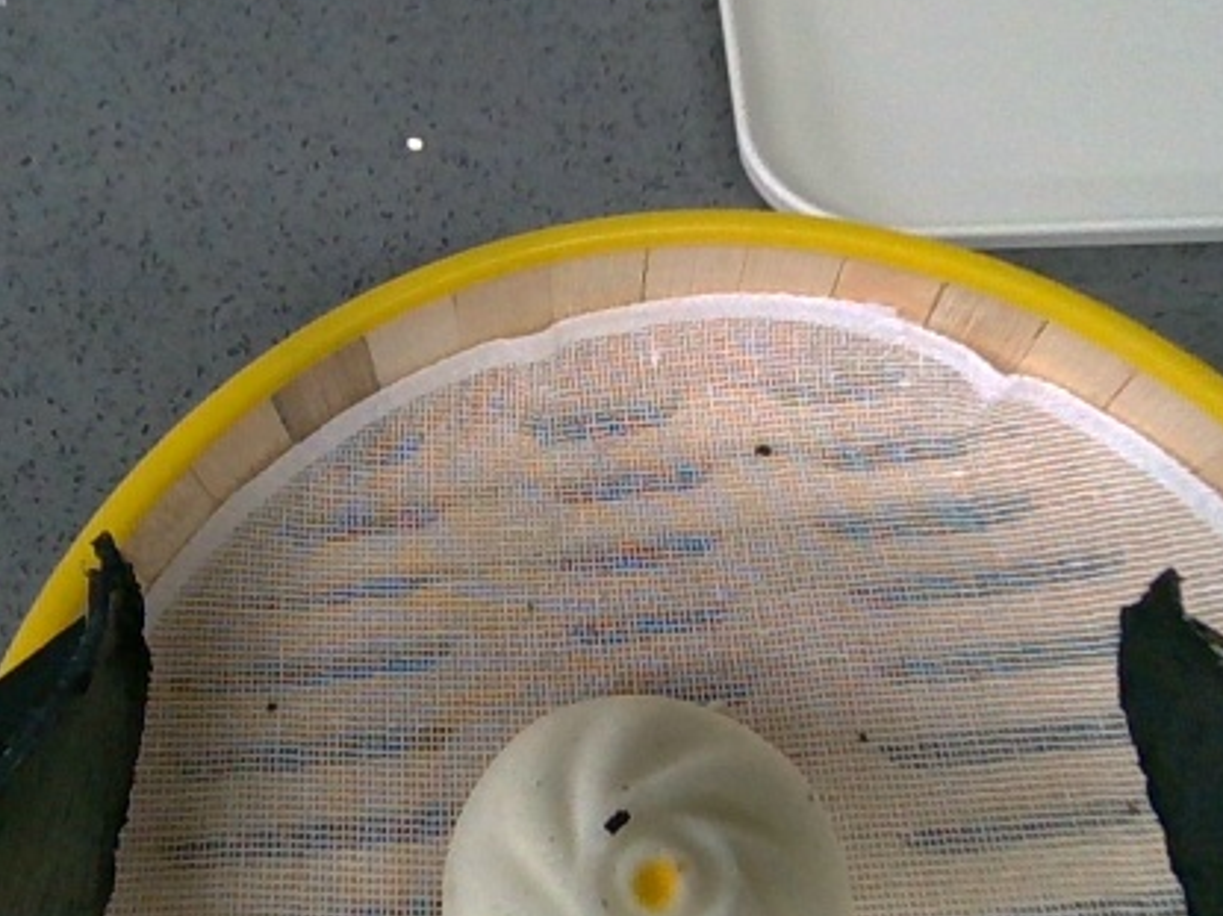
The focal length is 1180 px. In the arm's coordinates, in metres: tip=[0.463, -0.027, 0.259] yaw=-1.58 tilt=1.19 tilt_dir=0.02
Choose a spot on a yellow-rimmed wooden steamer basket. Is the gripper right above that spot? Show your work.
Yellow-rimmed wooden steamer basket: at (832, 481)
Where the gripper would land: (608, 868)
Gap right in the picture ≈ 0.046 m
Gap up in the picture ≈ 0.077 m
Picture right, in the arm's axes = (cos(yaw), sin(yaw)) = (cos(-1.58), sin(-1.58)) = (-0.009, -1.000)
Picture up, in the arm's axes = (-sin(yaw), cos(yaw)) = (1.000, -0.009)
Move = gap right * picture right + gap up * picture up = 0.046 * (-0.009, -1.000) + 0.077 * (1.000, -0.009) = (0.077, -0.047) m
Goal = tip + move = (0.463, -0.027) + (0.077, -0.047) = (0.540, -0.074) m
Distance to move = sqrt(0.077^2 + (-0.047)^2) = 0.090 m
Lined up (within 0.02 m)? 0.090 >= 0.02, so no
